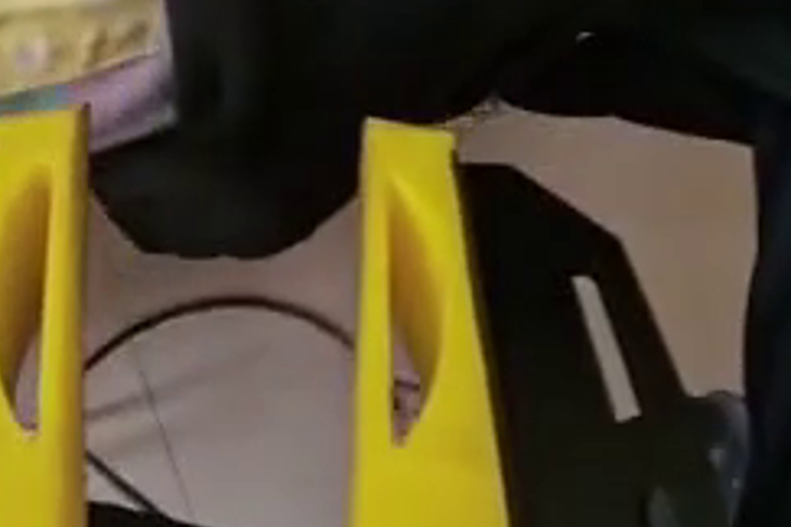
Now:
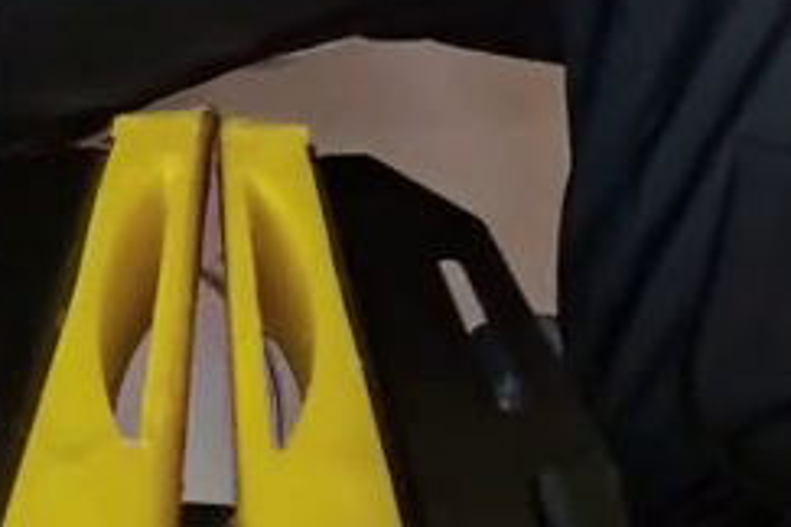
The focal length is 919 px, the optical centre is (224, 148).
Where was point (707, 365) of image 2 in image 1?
out of view
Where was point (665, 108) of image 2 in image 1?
out of view
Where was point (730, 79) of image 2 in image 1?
out of view
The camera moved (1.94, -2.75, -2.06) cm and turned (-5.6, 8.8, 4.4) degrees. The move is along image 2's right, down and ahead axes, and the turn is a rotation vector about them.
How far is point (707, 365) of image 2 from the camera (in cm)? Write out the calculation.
In image 1: out of view, so can't triangulate
Depth by eye ≈ 38.3 cm
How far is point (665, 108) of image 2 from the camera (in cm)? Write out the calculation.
In image 1: out of view, so can't triangulate
Depth by eye ≈ 46.4 cm
